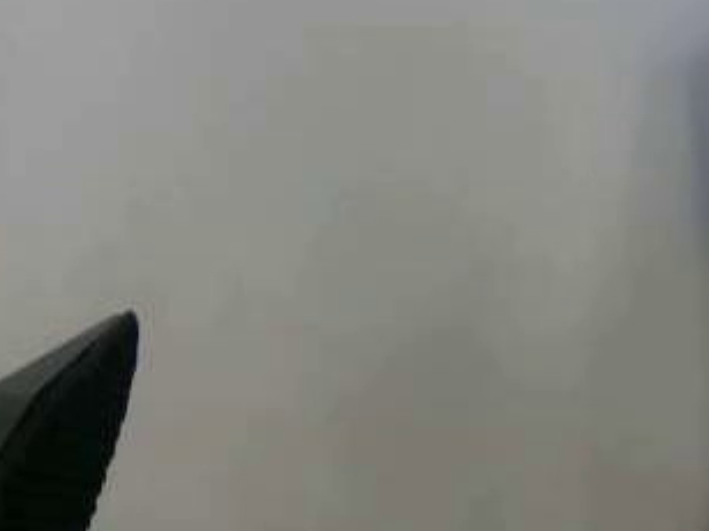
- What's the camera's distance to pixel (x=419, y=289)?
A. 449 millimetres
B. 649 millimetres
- A.
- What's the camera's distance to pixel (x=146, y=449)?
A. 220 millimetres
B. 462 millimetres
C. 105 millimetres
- B.
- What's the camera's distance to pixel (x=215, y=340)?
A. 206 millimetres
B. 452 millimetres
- B.
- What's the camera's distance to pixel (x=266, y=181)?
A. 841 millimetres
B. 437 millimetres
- B.
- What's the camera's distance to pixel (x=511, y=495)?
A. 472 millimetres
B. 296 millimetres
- A.
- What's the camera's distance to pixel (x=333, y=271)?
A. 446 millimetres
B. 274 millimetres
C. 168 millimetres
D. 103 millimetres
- A.
